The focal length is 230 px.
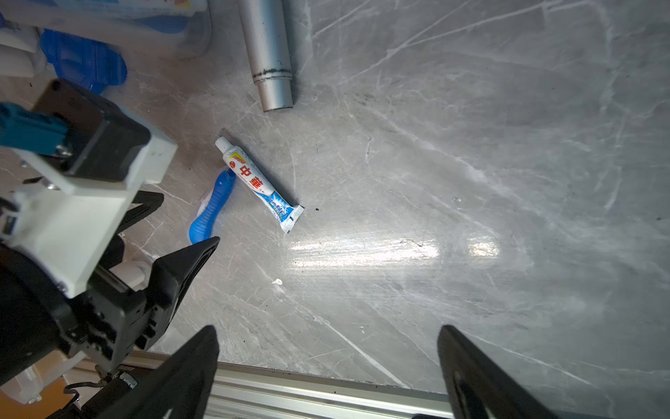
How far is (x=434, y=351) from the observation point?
0.23 meters

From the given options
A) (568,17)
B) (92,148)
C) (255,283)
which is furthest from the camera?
(255,283)

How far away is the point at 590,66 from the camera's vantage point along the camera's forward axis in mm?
141

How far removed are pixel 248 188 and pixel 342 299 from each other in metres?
0.15

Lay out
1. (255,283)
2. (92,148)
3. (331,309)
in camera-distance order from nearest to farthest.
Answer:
1. (92,148)
2. (331,309)
3. (255,283)

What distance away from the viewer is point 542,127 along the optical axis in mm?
156

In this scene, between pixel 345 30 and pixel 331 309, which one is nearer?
pixel 345 30

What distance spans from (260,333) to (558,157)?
336 millimetres

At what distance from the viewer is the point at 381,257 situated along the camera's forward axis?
8.60 inches

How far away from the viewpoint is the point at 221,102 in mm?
228

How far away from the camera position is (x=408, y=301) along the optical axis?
22.2 cm

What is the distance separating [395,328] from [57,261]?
256 mm

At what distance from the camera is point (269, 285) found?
273mm

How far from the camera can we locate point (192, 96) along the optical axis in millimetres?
236

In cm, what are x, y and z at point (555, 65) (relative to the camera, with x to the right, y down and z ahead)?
(14.2, -8.0, 14.6)

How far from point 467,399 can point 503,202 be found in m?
0.14

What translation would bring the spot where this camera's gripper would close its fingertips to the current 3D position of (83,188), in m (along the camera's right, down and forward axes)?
(-0.114, -0.057, 0.014)

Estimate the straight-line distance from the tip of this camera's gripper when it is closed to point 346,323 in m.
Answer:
0.17

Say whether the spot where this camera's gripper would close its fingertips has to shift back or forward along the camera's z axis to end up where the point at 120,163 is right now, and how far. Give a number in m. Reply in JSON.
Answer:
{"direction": "forward", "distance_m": 0.022}

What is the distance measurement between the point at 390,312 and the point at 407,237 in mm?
77

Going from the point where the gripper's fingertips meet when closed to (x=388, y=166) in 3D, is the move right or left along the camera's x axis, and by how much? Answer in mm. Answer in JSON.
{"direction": "right", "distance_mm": 50}

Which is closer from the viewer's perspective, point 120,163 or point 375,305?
point 120,163

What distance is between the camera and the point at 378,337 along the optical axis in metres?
0.24

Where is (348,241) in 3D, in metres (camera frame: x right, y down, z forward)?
(0.020, 0.033, 0.225)

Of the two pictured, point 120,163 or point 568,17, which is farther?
point 568,17

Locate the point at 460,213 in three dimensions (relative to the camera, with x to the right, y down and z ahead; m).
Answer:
(0.106, 0.007, 0.187)

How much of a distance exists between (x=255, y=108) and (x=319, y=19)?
87mm
